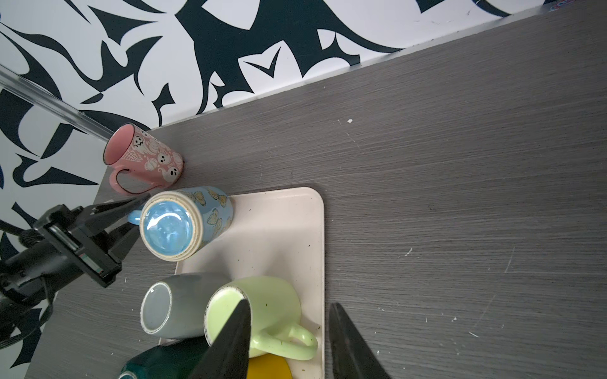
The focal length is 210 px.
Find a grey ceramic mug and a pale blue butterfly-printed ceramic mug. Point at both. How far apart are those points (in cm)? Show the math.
Grey ceramic mug: at (177, 305), depth ≈ 25.1 cm
Pale blue butterfly-printed ceramic mug: at (171, 223), depth ≈ 26.9 cm
Gap across the image ≈ 9.0 cm
Depth gap = 26.9 − 25.1 = 1.8 cm
Total distance = √(gap across the image² + depth gap²) = √(9.0² + 1.8²) = 9.2 cm
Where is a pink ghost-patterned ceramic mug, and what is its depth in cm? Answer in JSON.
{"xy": [144, 157], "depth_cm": 40.8}
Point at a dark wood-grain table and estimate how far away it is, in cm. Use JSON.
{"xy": [426, 197], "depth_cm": 27.3}
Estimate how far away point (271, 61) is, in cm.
43.6
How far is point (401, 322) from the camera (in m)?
0.239
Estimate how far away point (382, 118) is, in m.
0.338
